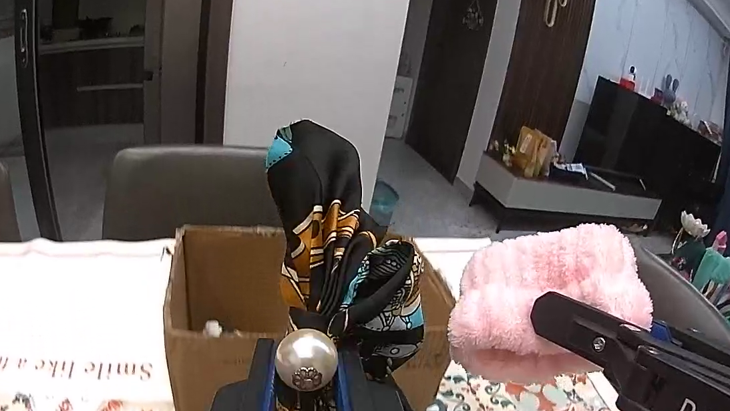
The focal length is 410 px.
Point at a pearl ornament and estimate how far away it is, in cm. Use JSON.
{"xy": [307, 359], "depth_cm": 9.8}
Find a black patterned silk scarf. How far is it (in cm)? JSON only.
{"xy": [344, 260], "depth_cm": 12.2}
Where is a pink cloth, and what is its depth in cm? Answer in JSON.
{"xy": [505, 293], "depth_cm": 15.1}
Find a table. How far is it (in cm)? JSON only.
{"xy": [99, 299], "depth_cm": 49.0}
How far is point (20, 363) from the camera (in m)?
0.378
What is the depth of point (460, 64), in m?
2.745
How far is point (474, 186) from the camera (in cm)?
261.3
